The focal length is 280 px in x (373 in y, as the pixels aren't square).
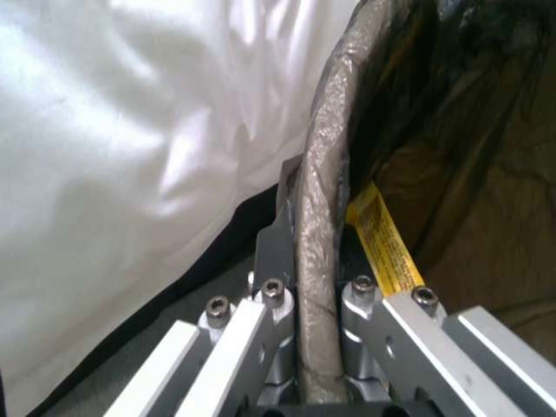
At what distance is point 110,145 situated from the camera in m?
0.170

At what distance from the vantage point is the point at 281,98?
255mm

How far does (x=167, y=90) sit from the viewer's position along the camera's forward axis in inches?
7.34

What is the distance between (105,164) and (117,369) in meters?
0.245

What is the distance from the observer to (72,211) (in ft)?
0.543

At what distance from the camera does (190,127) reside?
0.204 m

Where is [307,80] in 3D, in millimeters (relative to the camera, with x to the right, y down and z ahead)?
(32, -95, 272)

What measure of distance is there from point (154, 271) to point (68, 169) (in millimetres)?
107

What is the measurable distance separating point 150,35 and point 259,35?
86 mm

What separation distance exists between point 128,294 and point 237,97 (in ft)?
0.509

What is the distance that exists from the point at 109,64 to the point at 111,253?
0.095 m

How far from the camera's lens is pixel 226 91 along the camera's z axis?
0.214 meters

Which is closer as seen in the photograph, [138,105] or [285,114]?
[138,105]

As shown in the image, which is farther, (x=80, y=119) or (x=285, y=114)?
(x=285, y=114)

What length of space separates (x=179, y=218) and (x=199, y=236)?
0.042 m

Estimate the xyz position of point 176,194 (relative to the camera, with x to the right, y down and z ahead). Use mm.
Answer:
(-75, -9, 214)

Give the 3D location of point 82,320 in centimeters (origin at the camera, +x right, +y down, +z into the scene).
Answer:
(-14.6, 6.3, 20.9)

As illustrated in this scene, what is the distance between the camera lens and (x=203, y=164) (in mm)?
221

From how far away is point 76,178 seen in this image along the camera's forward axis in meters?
0.161

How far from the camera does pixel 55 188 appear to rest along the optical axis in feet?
0.509

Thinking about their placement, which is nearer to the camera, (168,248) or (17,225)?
(17,225)
